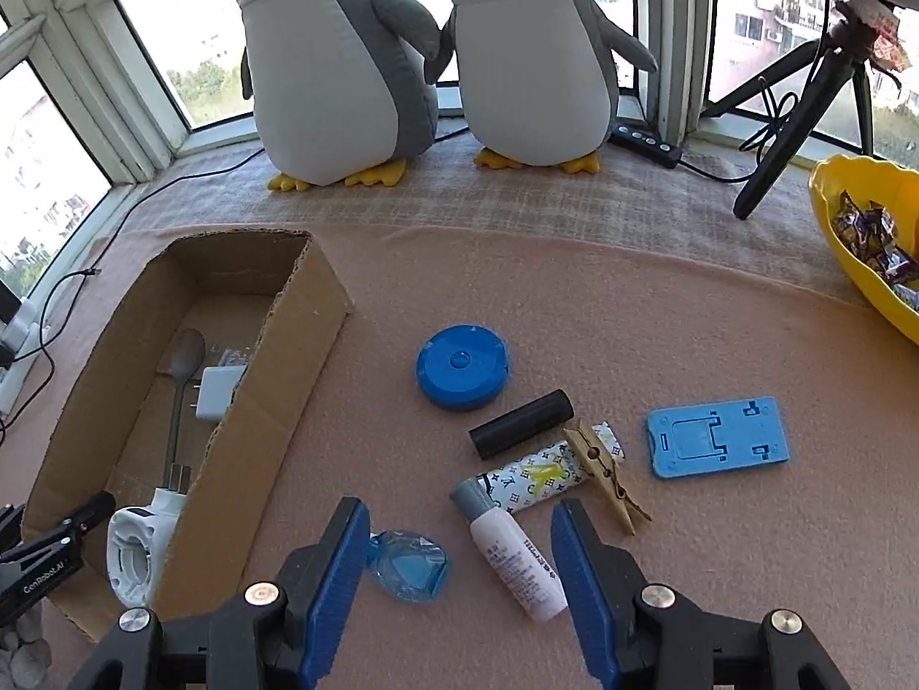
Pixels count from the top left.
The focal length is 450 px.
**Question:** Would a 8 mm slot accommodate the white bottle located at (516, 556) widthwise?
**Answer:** No.

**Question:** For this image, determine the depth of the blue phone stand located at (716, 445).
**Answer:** Around 19.9 cm.

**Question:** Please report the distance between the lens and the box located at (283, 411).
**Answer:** Close to 23.5 cm.

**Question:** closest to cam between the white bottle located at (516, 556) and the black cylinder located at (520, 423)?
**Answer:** I'd say the white bottle.

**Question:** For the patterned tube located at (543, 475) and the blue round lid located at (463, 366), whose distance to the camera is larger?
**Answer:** The blue round lid is further.

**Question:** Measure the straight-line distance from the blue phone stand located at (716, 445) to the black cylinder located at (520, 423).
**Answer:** That's roughly 10.2 cm.

